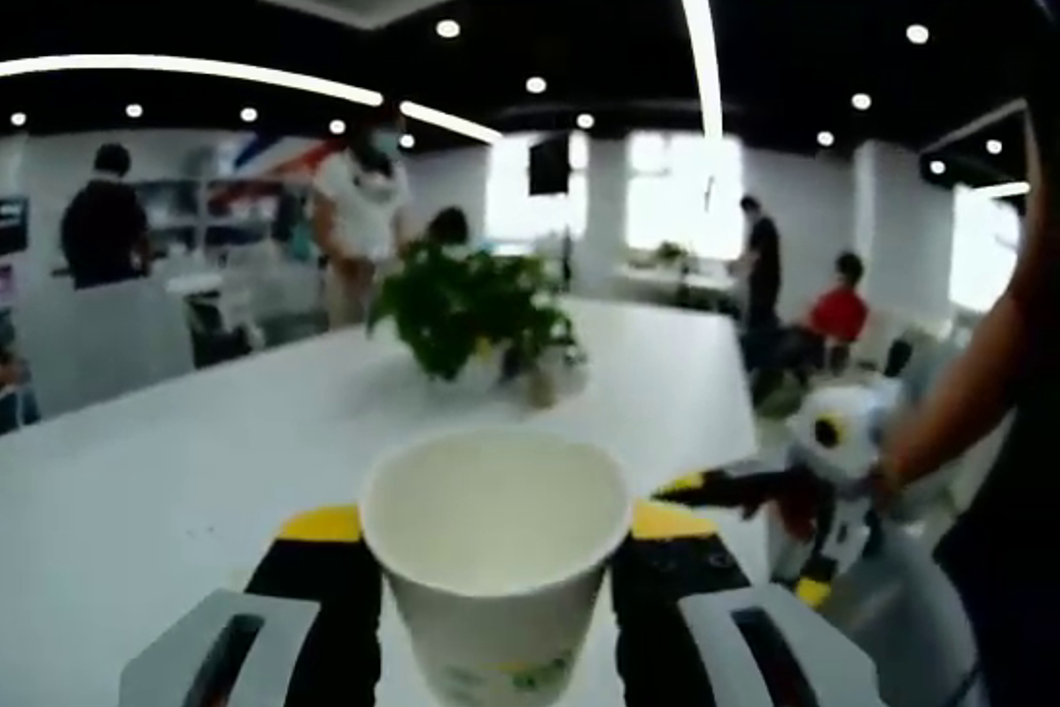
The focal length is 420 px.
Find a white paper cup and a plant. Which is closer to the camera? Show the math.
White paper cup: at (505, 616), depth ≈ 7.0 cm
Plant: at (457, 305), depth ≈ 69.3 cm
Depths: 7.0 < 69.3
Closer: white paper cup
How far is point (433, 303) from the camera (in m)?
0.711
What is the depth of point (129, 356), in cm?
73.3
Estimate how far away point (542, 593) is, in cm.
6.9
